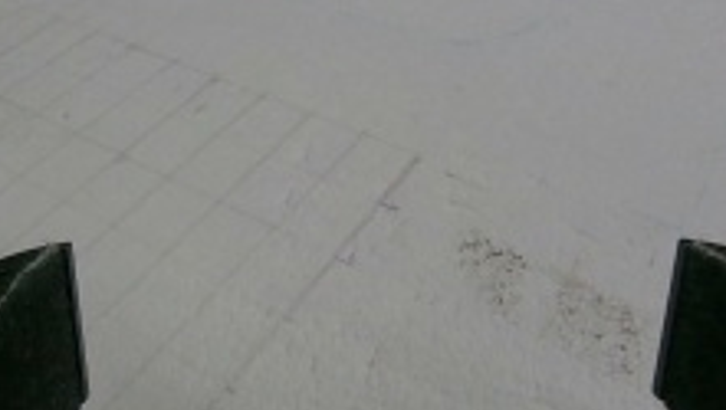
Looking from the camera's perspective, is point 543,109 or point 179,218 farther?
point 543,109

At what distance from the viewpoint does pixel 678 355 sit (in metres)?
0.099

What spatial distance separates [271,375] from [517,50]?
0.156m

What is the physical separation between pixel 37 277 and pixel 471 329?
0.114 meters

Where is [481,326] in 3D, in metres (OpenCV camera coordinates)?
(0.028, 0.030, 0.176)

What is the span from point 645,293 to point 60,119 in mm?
182

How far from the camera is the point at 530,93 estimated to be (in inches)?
9.65

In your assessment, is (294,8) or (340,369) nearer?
(340,369)

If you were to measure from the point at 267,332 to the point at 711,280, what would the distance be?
10.6 cm

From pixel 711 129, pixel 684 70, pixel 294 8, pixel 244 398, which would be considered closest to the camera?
pixel 244 398

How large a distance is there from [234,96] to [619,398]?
0.149 m

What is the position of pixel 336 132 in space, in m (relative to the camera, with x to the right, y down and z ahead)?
(-0.009, -0.022, 0.228)

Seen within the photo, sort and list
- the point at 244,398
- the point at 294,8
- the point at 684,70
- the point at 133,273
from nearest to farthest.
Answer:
the point at 244,398
the point at 133,273
the point at 684,70
the point at 294,8

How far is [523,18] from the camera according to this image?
0.914 feet

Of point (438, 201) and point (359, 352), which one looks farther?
point (438, 201)

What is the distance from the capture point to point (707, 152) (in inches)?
8.89

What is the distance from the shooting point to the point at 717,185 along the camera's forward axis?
0.707ft

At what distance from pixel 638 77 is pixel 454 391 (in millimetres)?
144

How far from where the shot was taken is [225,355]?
167 mm

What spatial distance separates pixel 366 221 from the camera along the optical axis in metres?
0.200

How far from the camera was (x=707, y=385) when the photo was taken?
0.303 ft

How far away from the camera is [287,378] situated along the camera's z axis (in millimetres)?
163

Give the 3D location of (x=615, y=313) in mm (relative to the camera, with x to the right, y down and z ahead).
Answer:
(62, 27, 181)
